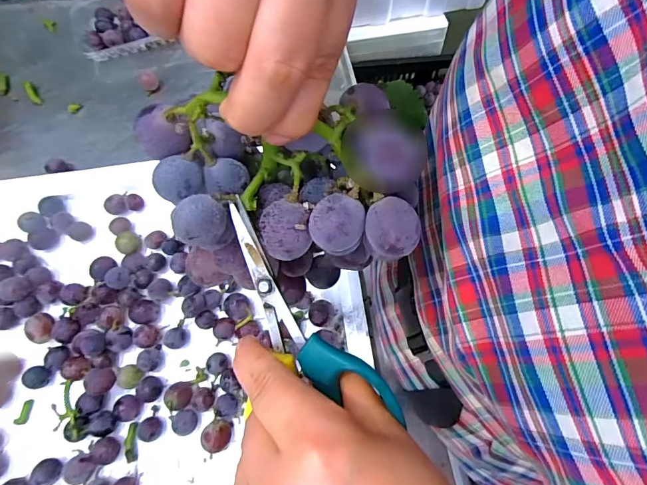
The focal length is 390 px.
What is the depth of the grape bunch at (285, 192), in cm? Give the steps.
Endpoints: (137, 139), (426, 141)
Real size ≈ 14.4 cm
Size in pixels = √((426 − 137)² + (141 − 139)²) = 289 px
Depth = focal length × real size ÷ size in pixels = 390 × 14.4 ÷ 289 = 19.4 cm
